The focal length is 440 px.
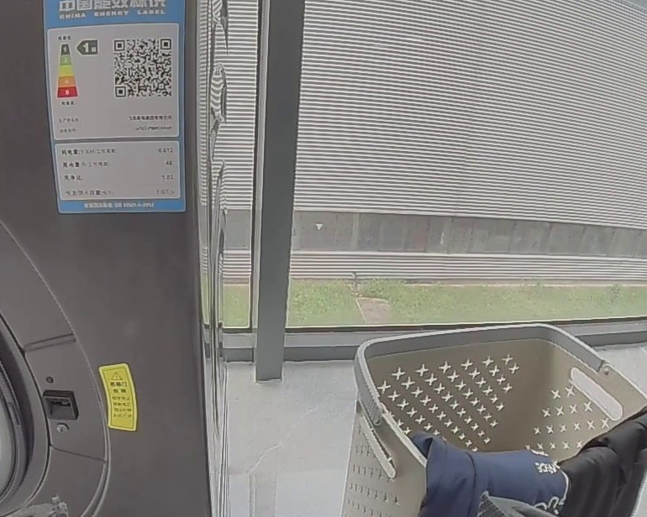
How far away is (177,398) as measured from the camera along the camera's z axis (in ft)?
0.833

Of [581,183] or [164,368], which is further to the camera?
[581,183]

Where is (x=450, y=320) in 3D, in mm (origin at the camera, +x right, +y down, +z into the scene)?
(383, 181, 1285)

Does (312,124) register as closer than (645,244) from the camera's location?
Yes

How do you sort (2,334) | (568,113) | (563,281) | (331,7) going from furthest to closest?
(563,281), (568,113), (331,7), (2,334)

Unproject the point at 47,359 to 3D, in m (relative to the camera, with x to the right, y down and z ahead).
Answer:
(-0.173, 0.063, 0.236)

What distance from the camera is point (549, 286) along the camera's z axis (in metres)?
1.327

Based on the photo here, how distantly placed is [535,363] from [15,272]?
2.411 ft

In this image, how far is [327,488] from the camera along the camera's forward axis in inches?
29.66

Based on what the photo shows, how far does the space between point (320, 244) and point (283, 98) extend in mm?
407

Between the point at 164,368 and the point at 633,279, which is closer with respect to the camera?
the point at 164,368

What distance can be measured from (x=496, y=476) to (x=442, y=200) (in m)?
0.845

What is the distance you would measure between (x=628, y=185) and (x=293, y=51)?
1.125 metres

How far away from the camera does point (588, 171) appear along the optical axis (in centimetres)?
118.3

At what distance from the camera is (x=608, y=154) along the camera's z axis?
46.30 inches

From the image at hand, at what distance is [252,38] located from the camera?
818mm

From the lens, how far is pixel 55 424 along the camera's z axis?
10.07 inches

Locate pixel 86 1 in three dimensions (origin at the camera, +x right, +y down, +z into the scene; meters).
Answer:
(-0.104, -0.120, 0.165)

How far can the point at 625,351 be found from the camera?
4.414 ft

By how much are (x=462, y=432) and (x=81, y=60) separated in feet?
2.501

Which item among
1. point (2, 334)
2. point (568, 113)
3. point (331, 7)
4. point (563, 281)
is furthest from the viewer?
point (563, 281)

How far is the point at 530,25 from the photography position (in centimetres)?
98.0

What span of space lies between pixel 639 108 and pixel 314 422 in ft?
4.211
